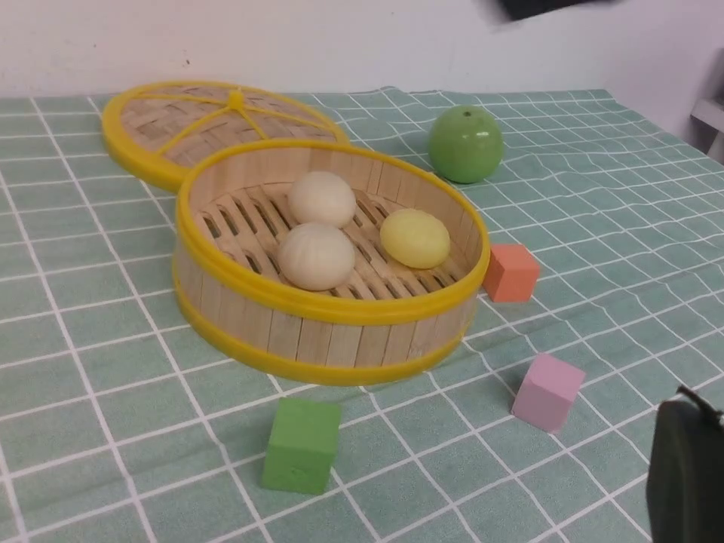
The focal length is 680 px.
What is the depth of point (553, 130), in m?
0.946
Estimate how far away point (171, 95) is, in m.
0.636
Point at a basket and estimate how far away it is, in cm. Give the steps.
Location: (315, 311)
Edges: (177, 242), (481, 285)
Apparent span = √((481 − 177)² + (285 − 242)²) = 307 px
True span ≈ 19.8 cm
Distance from the camera = focal length × true span ÷ apparent span = 680 × 19.8 ÷ 307 = 43.9 cm
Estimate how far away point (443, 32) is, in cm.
86.2
